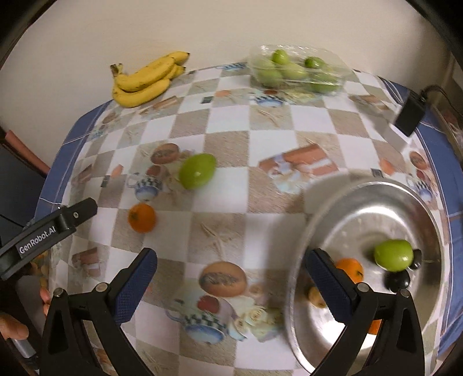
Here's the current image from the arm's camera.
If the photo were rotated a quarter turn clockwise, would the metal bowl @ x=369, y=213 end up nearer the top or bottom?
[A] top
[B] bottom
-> [B]
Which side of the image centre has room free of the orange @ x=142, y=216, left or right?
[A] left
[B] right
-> [B]
